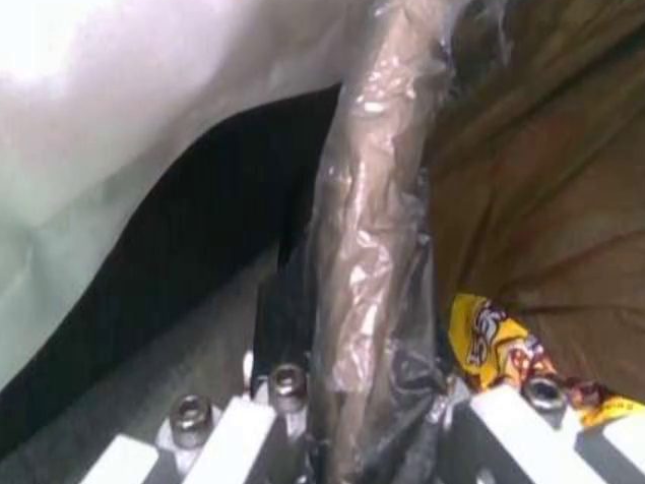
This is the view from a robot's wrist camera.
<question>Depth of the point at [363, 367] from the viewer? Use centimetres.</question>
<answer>9.6 centimetres.</answer>
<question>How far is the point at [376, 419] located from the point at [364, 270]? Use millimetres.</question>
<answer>21 millimetres.</answer>
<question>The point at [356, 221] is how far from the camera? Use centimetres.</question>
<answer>9.9 centimetres.</answer>
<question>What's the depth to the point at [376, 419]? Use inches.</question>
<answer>3.8 inches.</answer>
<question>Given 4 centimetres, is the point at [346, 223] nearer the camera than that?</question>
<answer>No.</answer>
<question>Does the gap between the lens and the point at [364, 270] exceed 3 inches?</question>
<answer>Yes.</answer>
